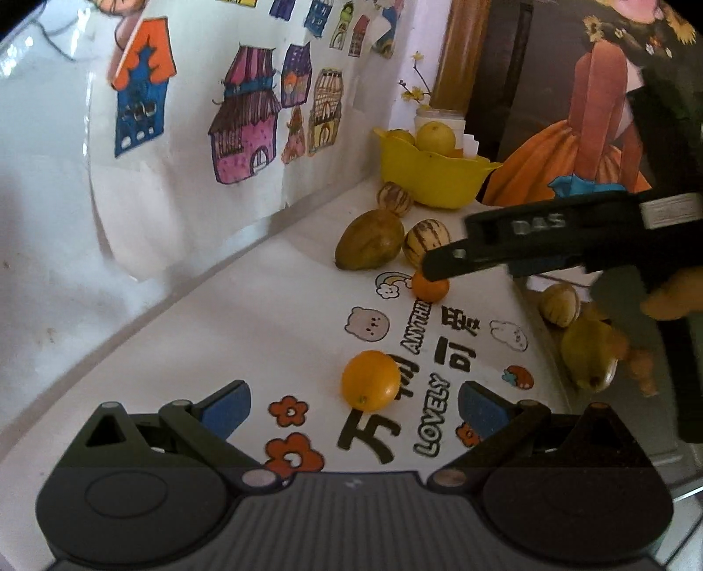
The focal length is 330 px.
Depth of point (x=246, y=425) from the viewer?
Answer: 15.9 cm from the camera.
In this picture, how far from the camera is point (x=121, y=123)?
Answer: About 12.1 cm from the camera.
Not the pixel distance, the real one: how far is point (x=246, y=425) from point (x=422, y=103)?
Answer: The distance is about 54.4 cm.
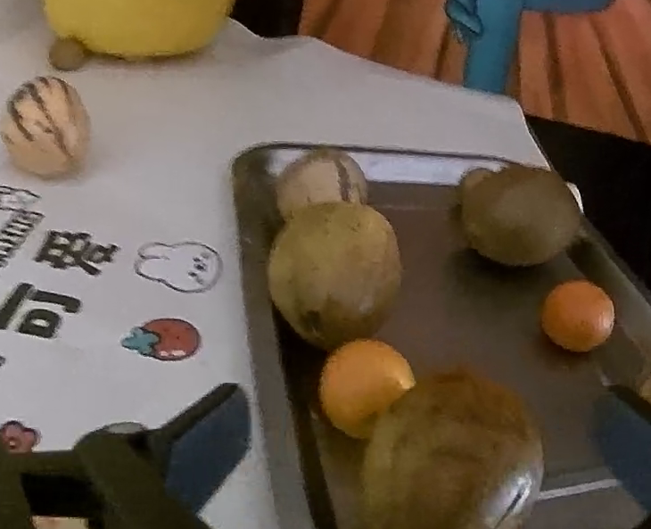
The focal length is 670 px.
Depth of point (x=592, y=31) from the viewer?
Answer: 83.9 cm from the camera.
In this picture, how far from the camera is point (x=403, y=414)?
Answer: About 18.2 cm from the camera.
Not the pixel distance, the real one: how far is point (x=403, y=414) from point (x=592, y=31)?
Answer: The distance is about 83.3 cm.
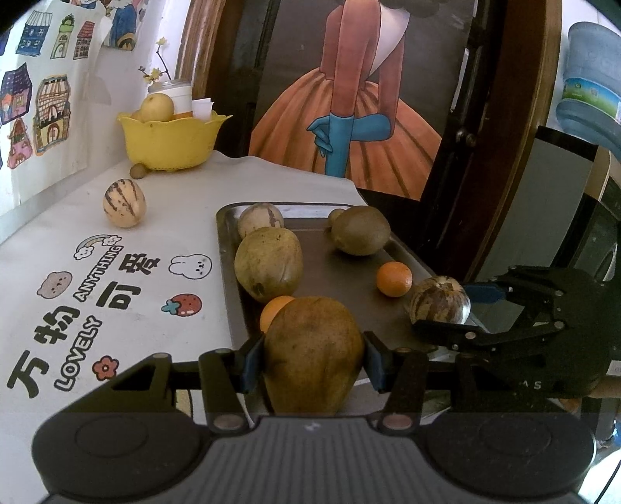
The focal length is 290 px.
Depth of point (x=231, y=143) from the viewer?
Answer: 76.8 cm from the camera.
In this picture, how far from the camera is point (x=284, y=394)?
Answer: About 11.9 cm from the camera.
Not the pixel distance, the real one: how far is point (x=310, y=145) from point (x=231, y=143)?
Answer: The distance is about 23.5 cm.
